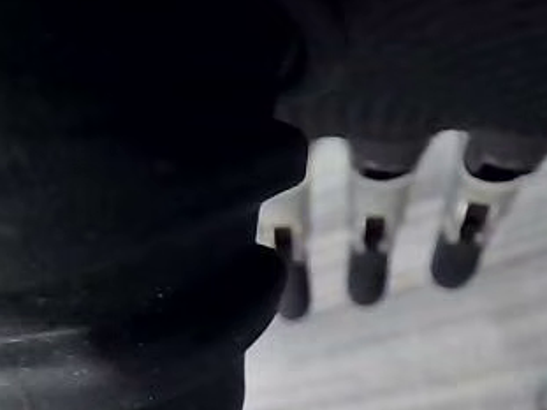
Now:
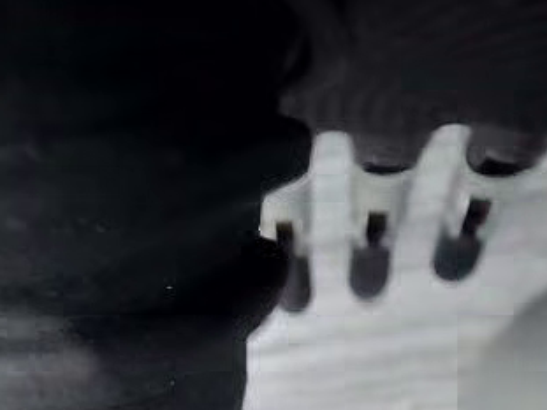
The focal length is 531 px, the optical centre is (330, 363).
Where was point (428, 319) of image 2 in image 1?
[395, 385]
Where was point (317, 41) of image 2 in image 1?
on the gripper
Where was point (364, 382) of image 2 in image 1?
out of view
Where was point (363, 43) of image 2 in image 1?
on the gripper
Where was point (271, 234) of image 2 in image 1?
on the gripper
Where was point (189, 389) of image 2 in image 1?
on the gripper
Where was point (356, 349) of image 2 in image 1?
out of view
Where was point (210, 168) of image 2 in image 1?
on the gripper
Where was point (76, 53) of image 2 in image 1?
on the gripper
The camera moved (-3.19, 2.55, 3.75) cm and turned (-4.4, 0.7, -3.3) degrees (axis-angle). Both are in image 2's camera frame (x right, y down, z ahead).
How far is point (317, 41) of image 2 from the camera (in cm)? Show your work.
In image 1: it moves with the camera, so can't triangulate
Depth ~ 6.7 cm
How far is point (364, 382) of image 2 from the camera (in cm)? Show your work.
In image 1: out of view, so can't triangulate
Depth ~ 50.5 cm
